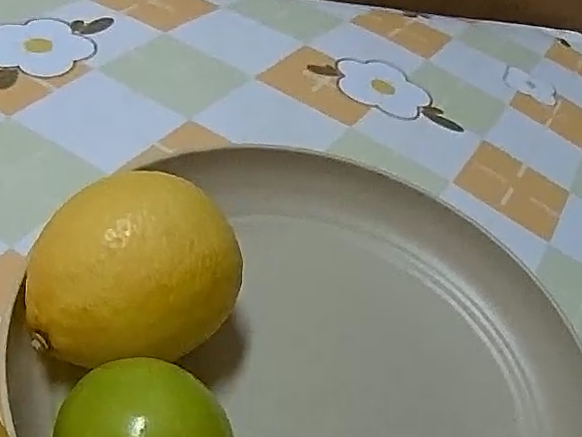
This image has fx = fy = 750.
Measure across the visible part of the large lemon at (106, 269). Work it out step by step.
True span ≈ 6.1 cm
Edges: (26, 276), (241, 258)
Span in the image = √((241 − 26)² + (276 − 258)²) = 216 px
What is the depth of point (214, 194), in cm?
27.0
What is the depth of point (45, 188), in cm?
27.0
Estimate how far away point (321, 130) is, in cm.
34.5
